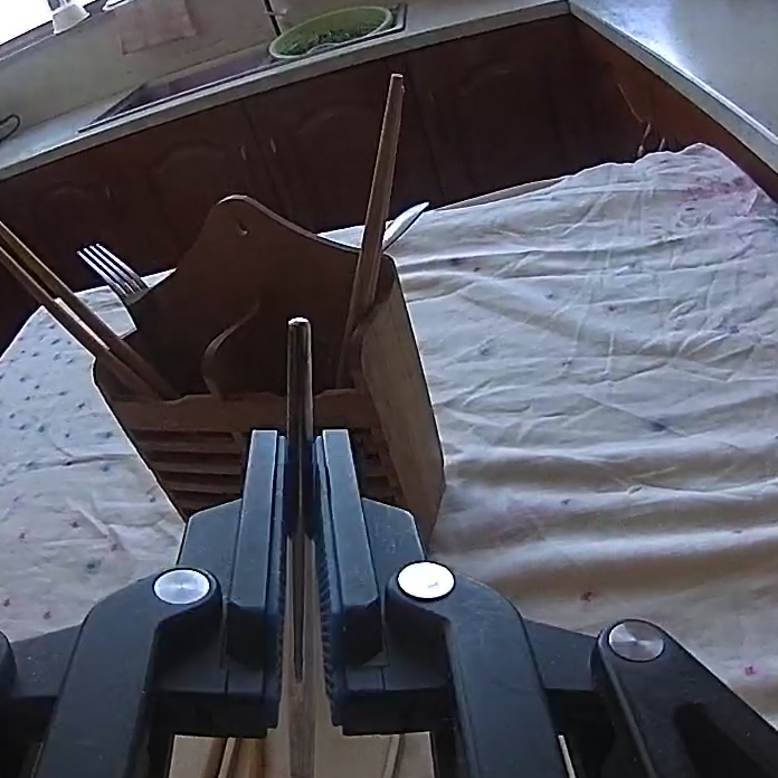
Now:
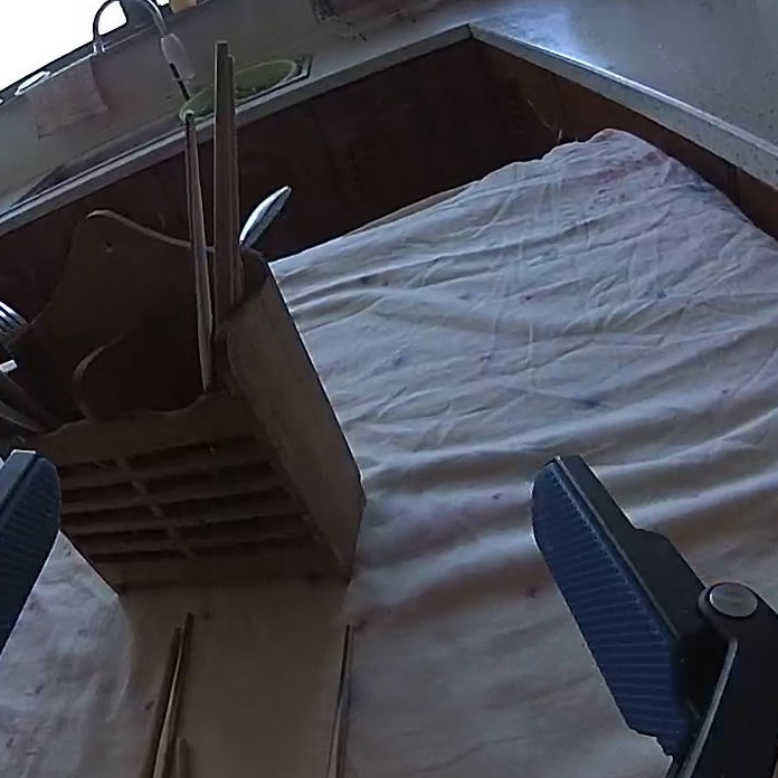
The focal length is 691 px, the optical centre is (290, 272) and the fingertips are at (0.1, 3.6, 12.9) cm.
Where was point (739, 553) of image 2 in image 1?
[766, 591]
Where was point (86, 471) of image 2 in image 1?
[199, 438]
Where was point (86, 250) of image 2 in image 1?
[221, 230]
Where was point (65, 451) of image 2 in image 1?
[182, 418]
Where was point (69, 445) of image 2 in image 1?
[187, 414]
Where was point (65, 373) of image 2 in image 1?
[194, 350]
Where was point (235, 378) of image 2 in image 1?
[364, 378]
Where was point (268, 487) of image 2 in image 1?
[373, 475]
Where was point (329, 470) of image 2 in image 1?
[422, 459]
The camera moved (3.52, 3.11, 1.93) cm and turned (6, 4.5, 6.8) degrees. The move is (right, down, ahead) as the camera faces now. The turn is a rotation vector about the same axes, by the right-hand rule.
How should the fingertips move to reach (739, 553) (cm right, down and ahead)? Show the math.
Match in image 1: (766, 591)
Lens distortion: too large to triangulate
Estimated depth ≈ 21.0 cm
Right of the camera ≈ 17.4 cm
Down from the camera ≈ 10.9 cm
Offset = (right, down, depth) − fingertips = (17.4, 10.9, 21.0) − (0.1, 3.6, 12.9) = (17.3, 7.3, 8.1) cm
Between the fingers? no
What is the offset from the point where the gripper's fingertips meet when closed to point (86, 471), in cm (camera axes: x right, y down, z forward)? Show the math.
Match in image 1: (199, 438)
Lens distortion: too large to triangulate
Estimated depth ≈ 29.9 cm
Right of the camera ≈ -9.4 cm
Down from the camera ≈ 9.1 cm
Offset = (right, down, depth) − fingertips = (-9.4, 9.1, 29.9) − (0.1, 3.6, 12.9) = (-9.5, 5.5, 17.0) cm
Between the fingers? no
